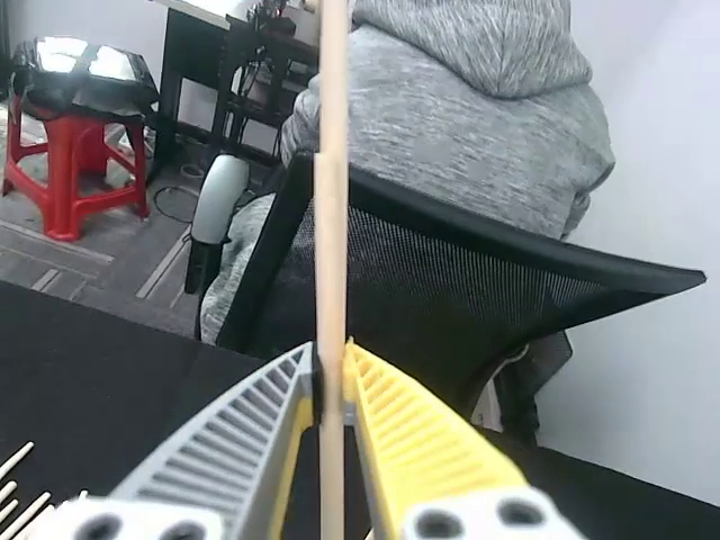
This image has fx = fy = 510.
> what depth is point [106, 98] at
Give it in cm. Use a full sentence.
Point [106, 98] is at a depth of 131.0 cm.
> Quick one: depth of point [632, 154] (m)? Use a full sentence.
From the lens, point [632, 154] is about 1.296 m away.
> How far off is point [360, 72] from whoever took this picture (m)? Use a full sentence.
In camera coordinates, point [360, 72] has a depth of 0.687 m.
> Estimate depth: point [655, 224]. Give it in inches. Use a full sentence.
Point [655, 224] is at a depth of 45.6 in.
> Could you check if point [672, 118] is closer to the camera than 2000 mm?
Yes
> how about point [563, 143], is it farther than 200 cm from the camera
No
